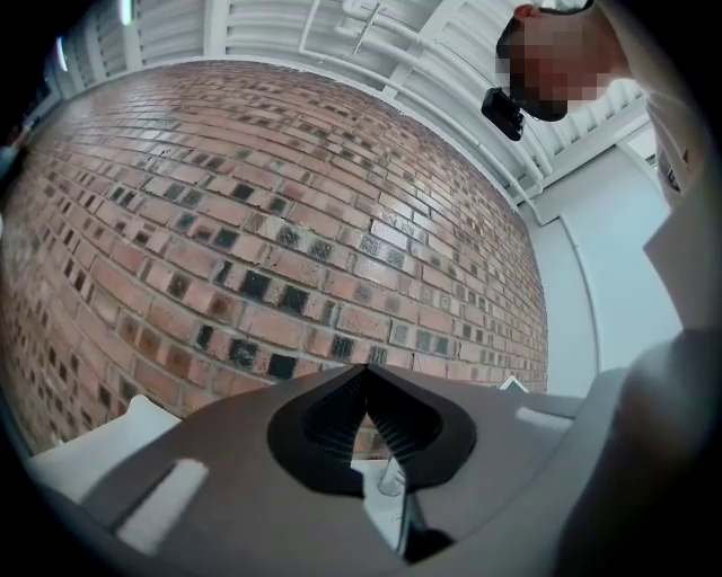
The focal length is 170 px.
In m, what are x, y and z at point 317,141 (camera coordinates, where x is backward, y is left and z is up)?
(-0.435, 0.141, 0.463)

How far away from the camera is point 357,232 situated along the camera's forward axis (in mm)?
400

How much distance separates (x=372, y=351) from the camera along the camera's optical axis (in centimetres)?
34.3

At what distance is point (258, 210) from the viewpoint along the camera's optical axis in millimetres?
319

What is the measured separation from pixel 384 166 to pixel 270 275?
519 mm

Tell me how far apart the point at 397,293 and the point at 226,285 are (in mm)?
363

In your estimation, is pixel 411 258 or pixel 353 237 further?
pixel 411 258

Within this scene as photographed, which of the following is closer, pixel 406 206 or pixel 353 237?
pixel 353 237

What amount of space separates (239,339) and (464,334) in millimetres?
568

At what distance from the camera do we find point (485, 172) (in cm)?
109.4

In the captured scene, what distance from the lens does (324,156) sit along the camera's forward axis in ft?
1.405

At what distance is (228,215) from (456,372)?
27.13 inches

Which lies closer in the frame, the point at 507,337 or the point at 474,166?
the point at 507,337

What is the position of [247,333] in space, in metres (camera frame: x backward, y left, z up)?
(-0.261, 0.201, -0.082)

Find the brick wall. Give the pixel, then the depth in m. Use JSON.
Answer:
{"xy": [261, 225], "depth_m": 0.314}

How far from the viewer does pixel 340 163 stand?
1.450 feet

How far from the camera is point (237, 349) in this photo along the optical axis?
9.70 inches

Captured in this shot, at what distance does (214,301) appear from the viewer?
0.249m
